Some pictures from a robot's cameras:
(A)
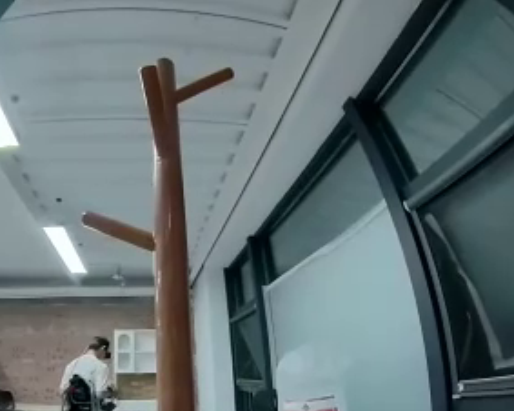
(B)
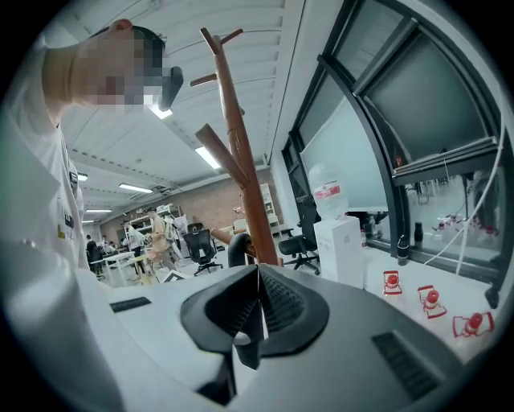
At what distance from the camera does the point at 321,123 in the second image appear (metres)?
1.56 m

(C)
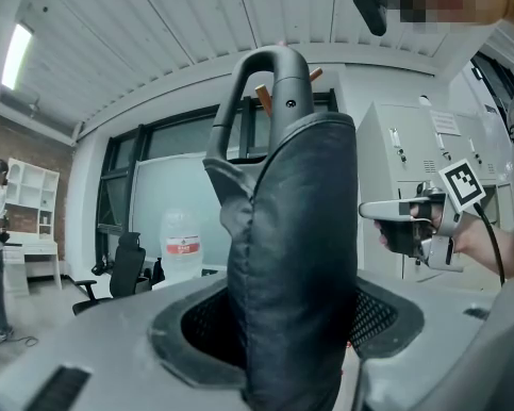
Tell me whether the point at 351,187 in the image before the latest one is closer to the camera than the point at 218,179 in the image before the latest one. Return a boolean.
True

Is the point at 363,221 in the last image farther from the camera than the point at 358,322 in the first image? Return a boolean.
False

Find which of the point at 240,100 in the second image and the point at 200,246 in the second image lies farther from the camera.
The point at 200,246 in the second image

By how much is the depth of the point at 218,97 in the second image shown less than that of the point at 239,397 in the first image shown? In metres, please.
1.32 m

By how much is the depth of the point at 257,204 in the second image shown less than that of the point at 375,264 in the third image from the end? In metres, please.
1.36 m

